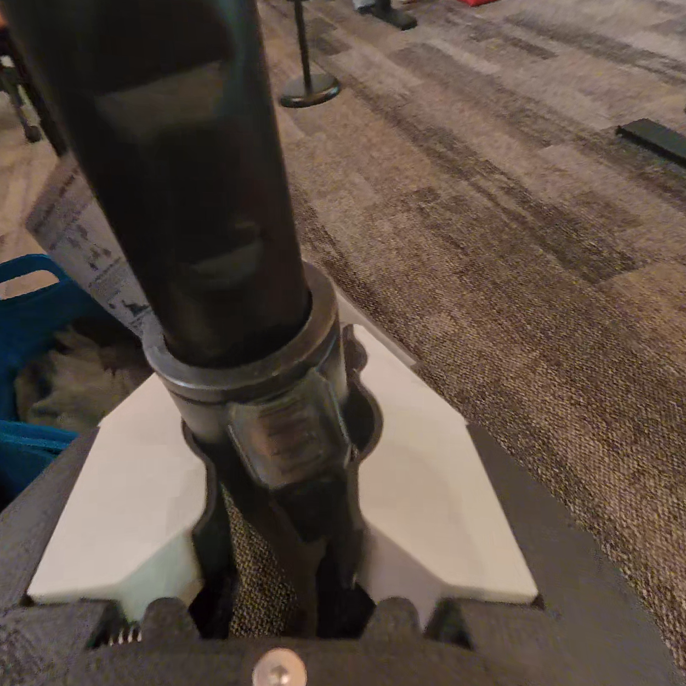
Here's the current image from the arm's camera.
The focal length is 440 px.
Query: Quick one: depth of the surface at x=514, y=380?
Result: 82.1 cm
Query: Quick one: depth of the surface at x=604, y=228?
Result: 107.3 cm
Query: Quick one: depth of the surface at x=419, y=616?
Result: 6.4 cm
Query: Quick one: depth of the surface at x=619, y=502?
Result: 67.4 cm
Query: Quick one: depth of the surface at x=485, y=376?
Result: 83.0 cm
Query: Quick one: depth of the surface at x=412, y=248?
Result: 109.3 cm
